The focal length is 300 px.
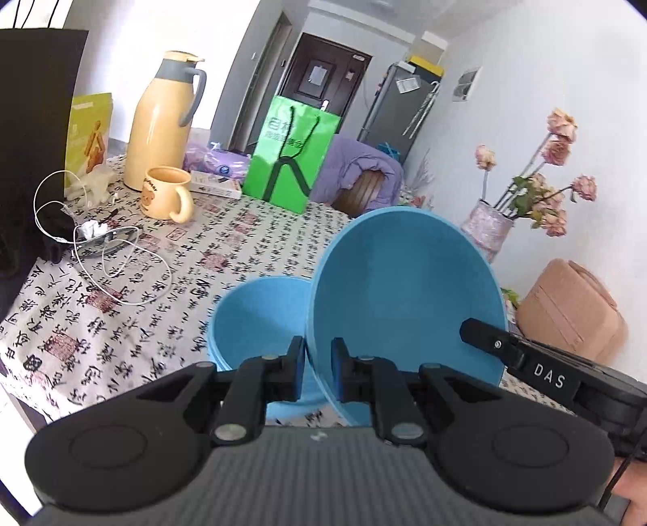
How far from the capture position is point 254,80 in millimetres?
3258

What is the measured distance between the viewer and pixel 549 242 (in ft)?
2.847

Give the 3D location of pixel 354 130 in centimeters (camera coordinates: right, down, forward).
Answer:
(55.6, -226.6, 452.2)

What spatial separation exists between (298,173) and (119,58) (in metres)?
3.245

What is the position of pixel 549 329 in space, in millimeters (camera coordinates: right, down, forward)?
(572, 147, 583)

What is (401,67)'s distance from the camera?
2579 mm

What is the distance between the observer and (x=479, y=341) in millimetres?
190

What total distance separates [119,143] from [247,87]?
5.308ft

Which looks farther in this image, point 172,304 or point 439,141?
point 439,141

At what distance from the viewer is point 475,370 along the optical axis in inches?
7.33

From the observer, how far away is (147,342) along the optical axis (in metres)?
0.295

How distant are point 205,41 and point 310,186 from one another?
8.578ft

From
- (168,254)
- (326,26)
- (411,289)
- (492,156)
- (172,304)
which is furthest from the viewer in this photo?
(326,26)

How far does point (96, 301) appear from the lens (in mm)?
296

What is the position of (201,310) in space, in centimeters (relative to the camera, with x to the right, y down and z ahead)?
(-15.4, 5.3, 37.3)

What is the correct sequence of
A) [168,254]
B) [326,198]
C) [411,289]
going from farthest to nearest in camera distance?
[326,198] → [168,254] → [411,289]

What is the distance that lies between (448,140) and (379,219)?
2386mm

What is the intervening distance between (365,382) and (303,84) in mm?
5150

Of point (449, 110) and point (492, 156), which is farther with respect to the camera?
point (449, 110)

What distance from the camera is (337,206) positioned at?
141.3 centimetres

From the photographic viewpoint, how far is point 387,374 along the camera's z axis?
89 millimetres

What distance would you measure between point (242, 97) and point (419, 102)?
200.4 centimetres

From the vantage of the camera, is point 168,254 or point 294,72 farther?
point 294,72
